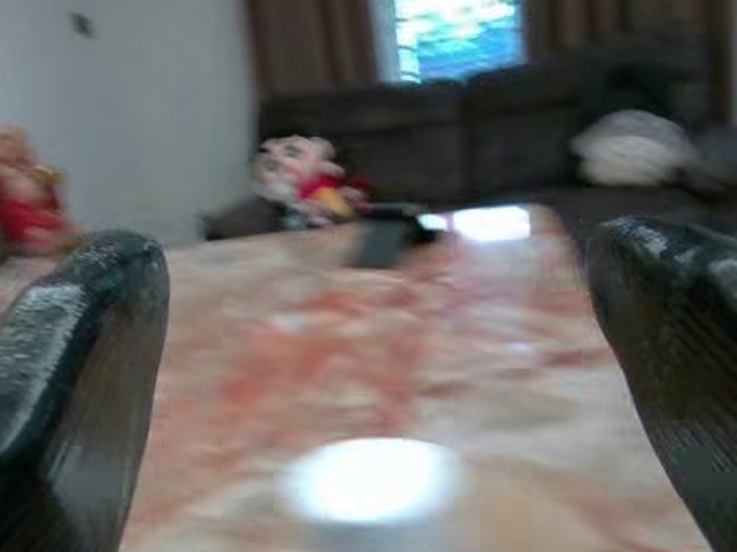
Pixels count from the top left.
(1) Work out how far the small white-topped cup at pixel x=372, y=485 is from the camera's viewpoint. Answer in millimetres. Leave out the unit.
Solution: 344
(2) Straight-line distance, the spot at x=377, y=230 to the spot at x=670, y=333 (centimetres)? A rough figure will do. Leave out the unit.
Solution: 70
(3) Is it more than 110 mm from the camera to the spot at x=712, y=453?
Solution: Nope
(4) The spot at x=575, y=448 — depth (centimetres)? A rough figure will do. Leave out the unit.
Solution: 35
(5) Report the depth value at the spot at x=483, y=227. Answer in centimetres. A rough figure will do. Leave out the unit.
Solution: 85
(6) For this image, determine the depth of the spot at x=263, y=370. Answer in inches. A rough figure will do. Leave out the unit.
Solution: 20
